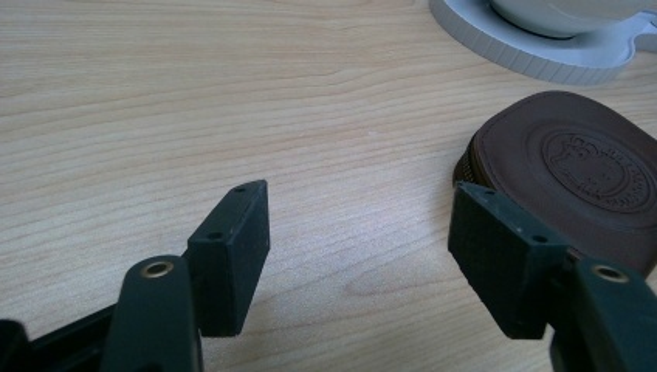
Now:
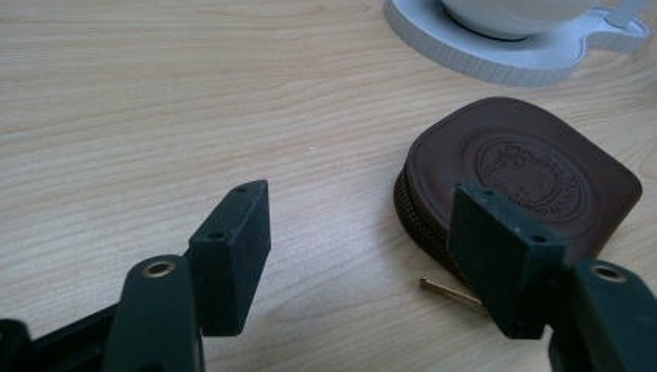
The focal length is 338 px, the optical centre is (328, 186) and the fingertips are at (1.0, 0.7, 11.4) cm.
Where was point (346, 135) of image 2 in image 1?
[403, 122]
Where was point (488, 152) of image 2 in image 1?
[553, 143]
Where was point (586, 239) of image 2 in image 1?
[655, 231]
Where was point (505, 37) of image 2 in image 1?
[554, 35]
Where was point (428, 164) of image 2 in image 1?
[494, 150]
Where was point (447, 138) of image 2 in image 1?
[510, 127]
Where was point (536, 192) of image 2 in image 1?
[604, 183]
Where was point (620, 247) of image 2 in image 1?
out of view
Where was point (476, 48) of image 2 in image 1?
[525, 45]
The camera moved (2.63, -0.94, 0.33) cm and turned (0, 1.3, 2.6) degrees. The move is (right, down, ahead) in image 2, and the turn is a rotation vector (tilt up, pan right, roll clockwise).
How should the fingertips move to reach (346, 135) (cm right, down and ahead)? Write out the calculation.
Same point in image 1: (403, 122)
Lens distortion: small
Without the rotation = (403, 122) rotated by (0, -1.3, -2.6) degrees = (392, 119)
Disparity in x = 392 − 346 = 46 px
Pixels from centre = 392 − 328 = 64 px
Depth = (focal length × move right − pixels from centre × move ahead) ÷ disparity = (338 × 2.63 − 64 × 0.33) ÷ 46 = (888.94 − 21.12) ÷ 46 = 867.82 ÷ 46 = 18.9 cm
Right of the camera = (x − centre x) × depth ÷ focal length = (346 − 328) × 18.9 ÷ 338 = 1.0 cm
Down from the camera = (y − centre y) × depth ÷ focal length = (135 − 186) × 18.9 ÷ 338 = -2.9 cm
Offset = (right, down, depth) − fingertips = (1.0, -2.9, 18.9) − (1.0, 0.7, 11.4) = (0.0, -3.6, 7.5) cm
Between the fingers? no
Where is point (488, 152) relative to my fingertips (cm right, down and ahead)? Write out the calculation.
Same point in image 1: (553, 143)
Lens distortion: small
Without the rotation = (553, 143) rotated by (0, -1.3, -2.6) degrees = (540, 134)
Disparity in x = 540 − 488 = 52 px
Pixels from centre = 540 − 328 = 212 px
Depth = (focal length × move right − pixels from centre × move ahead) ÷ disparity = (338 × 2.63 − 212 × 0.33) ÷ 52 = (888.94 − 69.96) ÷ 52 = 818.98 ÷ 52 = 15.7 cm
Right of the camera = (x − centre x) × depth ÷ focal length = (488 − 328) × 15.7 ÷ 338 = 7.4 cm
Down from the camera = (y − centre y) × depth ÷ focal length = (152 − 186) × 15.7 ÷ 338 = -1.6 cm
Offset = (right, down, depth) − fingertips = (7.4, -1.6, 15.7) − (1.0, 0.7, 11.4) = (6.4, -2.3, 4.3) cm
Between the fingers? no
